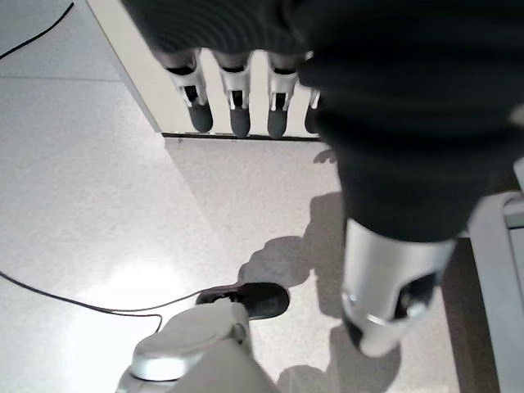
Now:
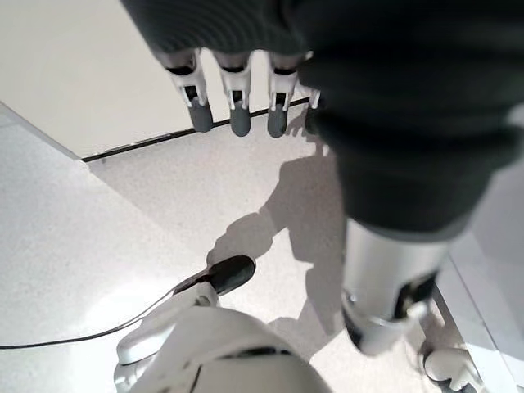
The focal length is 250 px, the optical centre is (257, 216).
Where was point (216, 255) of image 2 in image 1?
[250, 272]
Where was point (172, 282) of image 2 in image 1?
[201, 285]
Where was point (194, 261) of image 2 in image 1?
[228, 271]
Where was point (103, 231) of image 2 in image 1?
[155, 208]
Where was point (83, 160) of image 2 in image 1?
[163, 134]
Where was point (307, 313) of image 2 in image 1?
[331, 379]
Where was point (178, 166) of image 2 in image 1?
[248, 169]
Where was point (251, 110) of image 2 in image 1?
hidden
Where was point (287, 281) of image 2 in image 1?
[320, 332]
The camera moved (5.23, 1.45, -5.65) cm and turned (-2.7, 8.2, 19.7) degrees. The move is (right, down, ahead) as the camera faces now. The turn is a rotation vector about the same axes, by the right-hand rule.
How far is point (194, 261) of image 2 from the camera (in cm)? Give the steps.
Match in image 1: (228, 271)
Lens distortion: small
Without the rotation = (228, 271) rotated by (2.7, -8.2, -19.7) degrees = (211, 273)
Shift in x = 211 − 194 = 17 px
Pixels from centre = 211 − 257 = -46 px
Depth = (focal length × move right − pixels from centre × move ahead) / shift = (250 × 5.23 − (-46) × (-5.65)) / 17 = (1307.5 − 259.9) / 17 = 1047.6 / 17 = 61.6 cm
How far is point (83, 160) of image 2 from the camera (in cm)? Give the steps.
Match in image 1: (163, 134)
Lens distortion: small
Without the rotation = (163, 134) rotated by (2.7, -8.2, -19.7) degrees = (91, 161)
Shift in x = 91 − 83 = 8 px, too small to triangulate
Depth ≈ 62.3 cm
